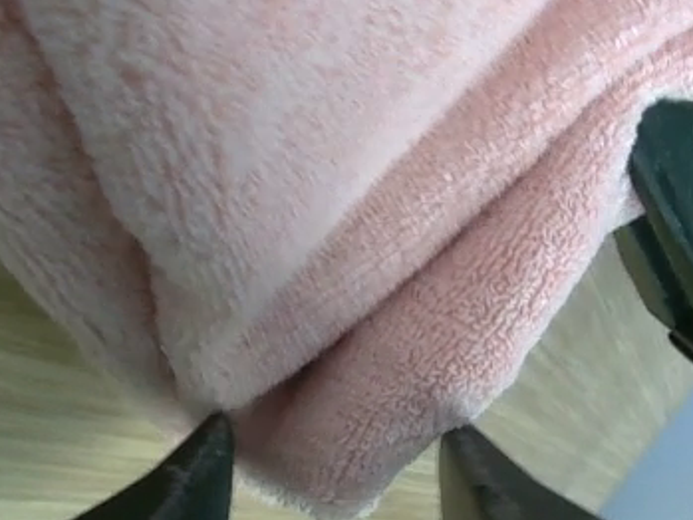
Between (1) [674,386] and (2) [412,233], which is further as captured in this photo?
(1) [674,386]

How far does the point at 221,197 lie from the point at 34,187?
0.077ft

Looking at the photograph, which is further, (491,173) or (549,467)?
(549,467)

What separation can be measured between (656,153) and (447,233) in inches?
2.17

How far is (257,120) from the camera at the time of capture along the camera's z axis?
0.105 metres

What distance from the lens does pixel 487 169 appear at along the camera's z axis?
134 mm

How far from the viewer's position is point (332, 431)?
0.453 feet

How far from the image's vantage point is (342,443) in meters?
0.138

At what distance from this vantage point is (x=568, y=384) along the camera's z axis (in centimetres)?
35.7

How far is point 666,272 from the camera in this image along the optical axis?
0.209 metres

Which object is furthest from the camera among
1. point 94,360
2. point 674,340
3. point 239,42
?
point 674,340

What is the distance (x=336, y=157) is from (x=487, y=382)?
0.050 meters

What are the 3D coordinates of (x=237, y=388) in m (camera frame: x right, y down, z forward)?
(-0.019, 0.022, 0.134)

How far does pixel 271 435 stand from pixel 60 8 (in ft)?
0.276

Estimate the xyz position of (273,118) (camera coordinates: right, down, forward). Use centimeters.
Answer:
(-1.0, -1.9, 10.7)

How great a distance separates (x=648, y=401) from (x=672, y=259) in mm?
401

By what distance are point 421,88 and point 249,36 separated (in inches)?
1.27

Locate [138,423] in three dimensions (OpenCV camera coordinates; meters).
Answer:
(-0.039, 0.031, 0.144)

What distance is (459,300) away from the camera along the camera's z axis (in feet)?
0.445

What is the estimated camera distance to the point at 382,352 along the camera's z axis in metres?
0.137

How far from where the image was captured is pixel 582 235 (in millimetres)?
147

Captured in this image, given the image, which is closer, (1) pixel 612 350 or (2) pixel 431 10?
(2) pixel 431 10

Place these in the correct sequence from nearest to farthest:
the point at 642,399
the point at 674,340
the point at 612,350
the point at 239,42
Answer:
the point at 239,42 → the point at 674,340 → the point at 612,350 → the point at 642,399
